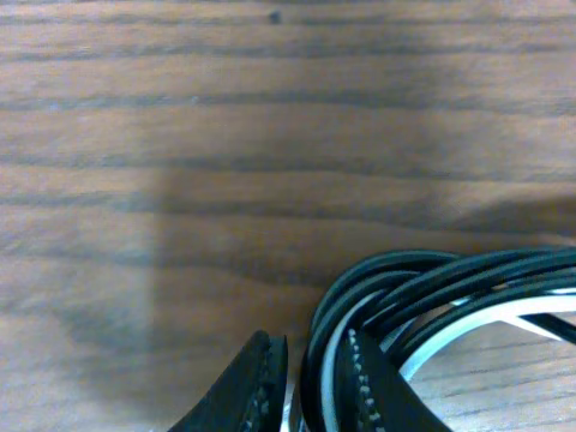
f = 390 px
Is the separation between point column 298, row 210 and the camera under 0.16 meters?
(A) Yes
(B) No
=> (A)
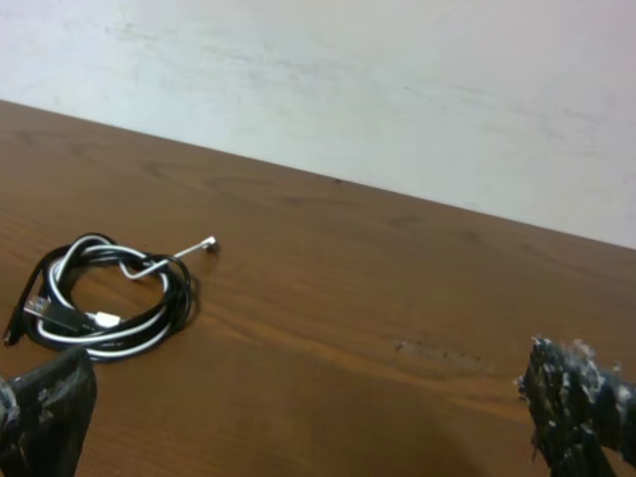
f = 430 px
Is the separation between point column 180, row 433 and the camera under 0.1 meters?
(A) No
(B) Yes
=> (A)
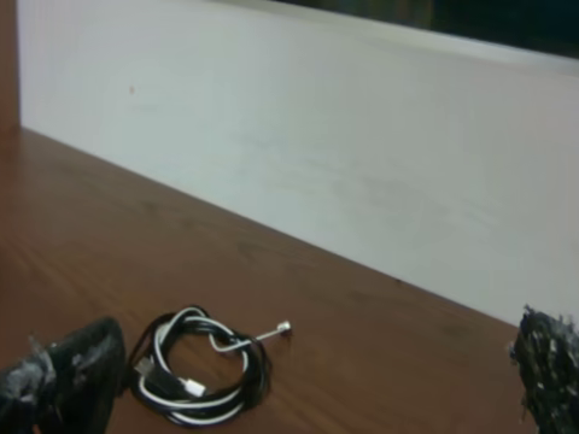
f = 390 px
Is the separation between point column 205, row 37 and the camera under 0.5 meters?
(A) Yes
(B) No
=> (B)
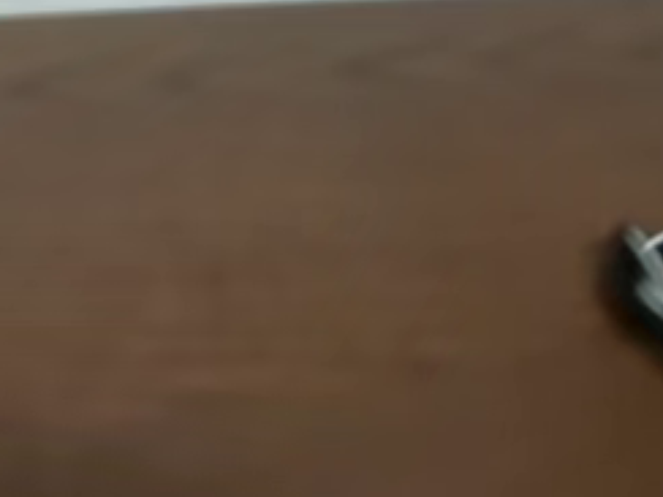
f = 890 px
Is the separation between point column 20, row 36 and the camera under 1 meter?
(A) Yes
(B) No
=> (A)
